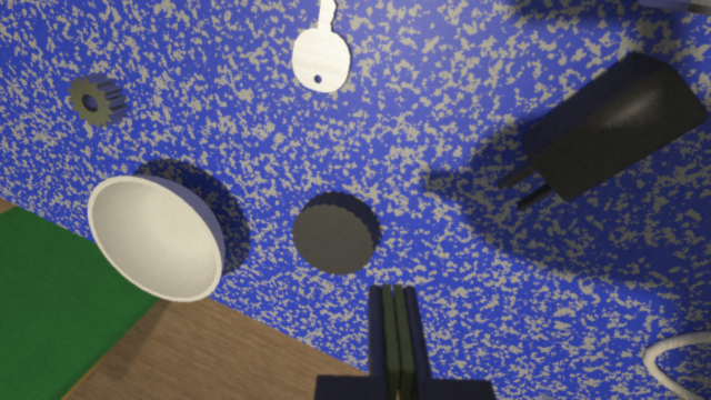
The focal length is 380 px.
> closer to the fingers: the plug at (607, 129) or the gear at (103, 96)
plug
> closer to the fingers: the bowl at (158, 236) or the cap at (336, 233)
cap
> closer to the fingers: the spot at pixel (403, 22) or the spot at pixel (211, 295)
spot at pixel (403, 22)
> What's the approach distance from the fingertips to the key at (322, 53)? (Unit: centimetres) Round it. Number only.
9
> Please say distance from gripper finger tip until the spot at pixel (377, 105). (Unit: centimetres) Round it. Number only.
10
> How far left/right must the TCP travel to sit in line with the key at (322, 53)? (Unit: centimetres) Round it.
3 to the left
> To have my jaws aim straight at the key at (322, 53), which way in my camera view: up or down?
up
